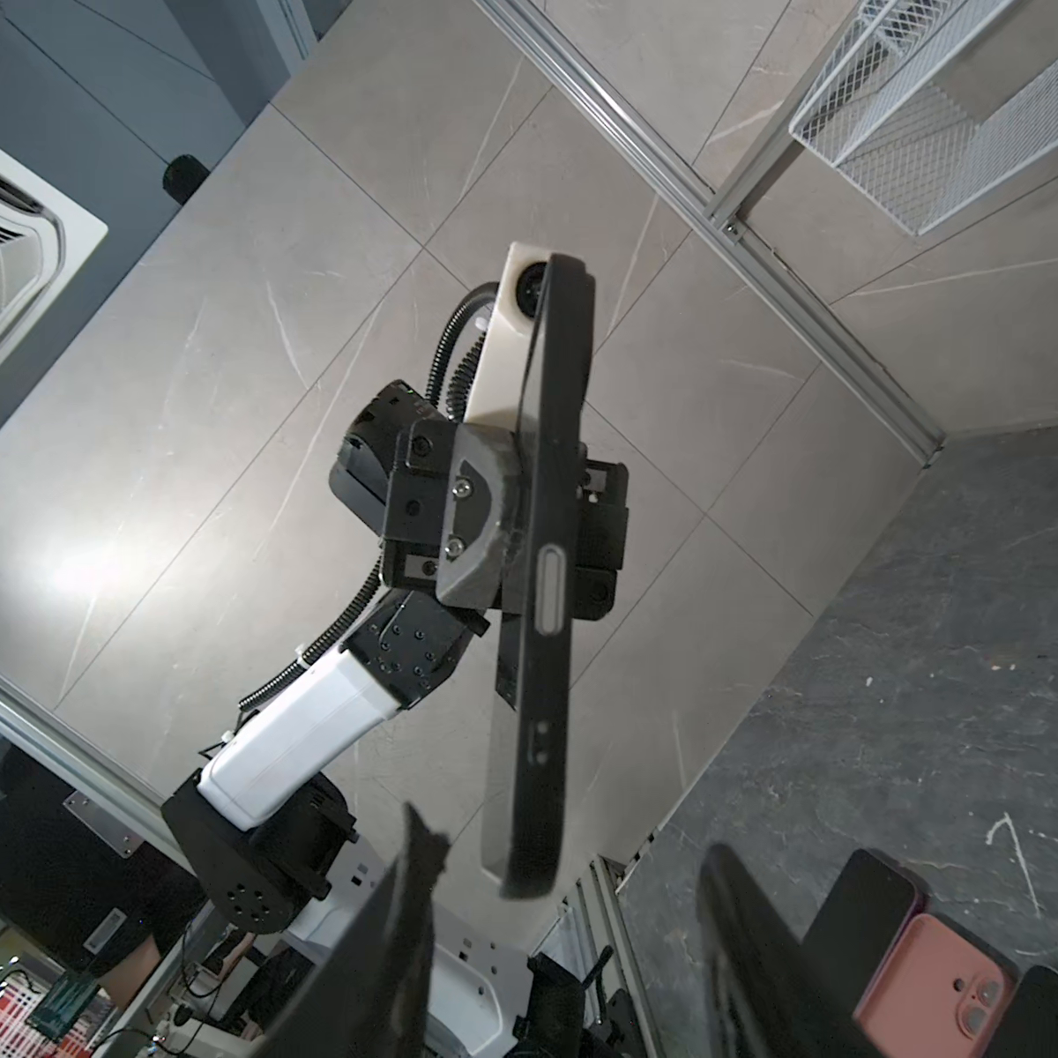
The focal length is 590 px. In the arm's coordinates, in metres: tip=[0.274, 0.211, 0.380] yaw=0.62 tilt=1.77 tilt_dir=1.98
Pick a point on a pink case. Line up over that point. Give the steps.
Pink case: at (935, 1001)
Spot straight below the gripper: below the image
Gap right in the image ≈ -0.039 m
Gap up in the image ≈ 0.240 m
Image right, in the arm's axes = (cos(yaw), sin(yaw)) = (cos(0.62), sin(0.62)) = (0.814, 0.581)
Image up, in the arm's axes = (-sin(yaw), cos(yaw)) = (-0.581, 0.814)
Move = gap right × image right + gap up × image up = -0.039 × (0.814, 0.581) + 0.240 × (-0.581, 0.814) = (-0.171, 0.173) m
Target = tip + move = (0.274, 0.211) + (-0.171, 0.173) = (0.103, 0.384) m
Length of the move = √((-0.171)² + 0.173²) = 0.243 m
Lined up to begin with (within 0.02 m)? 0.243 ≥ 0.02, so no
